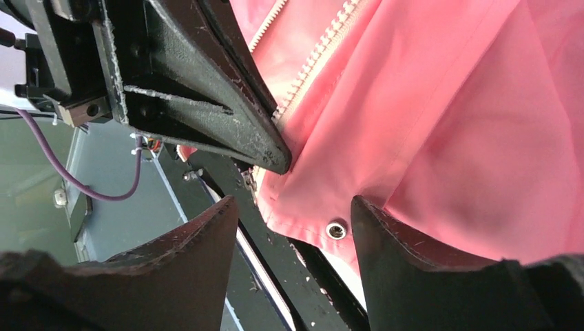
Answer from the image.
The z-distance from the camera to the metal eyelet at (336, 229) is 15.0cm.
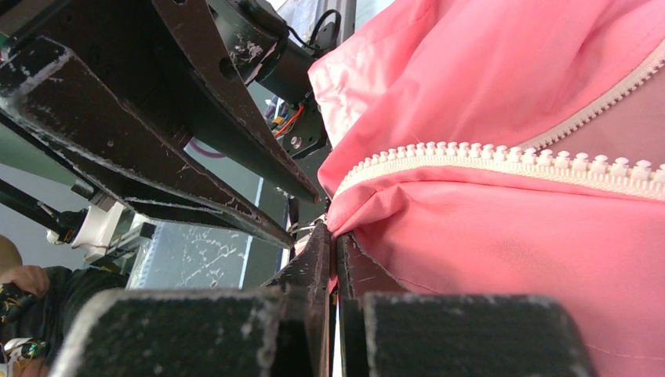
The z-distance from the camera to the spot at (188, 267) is 48.5cm.
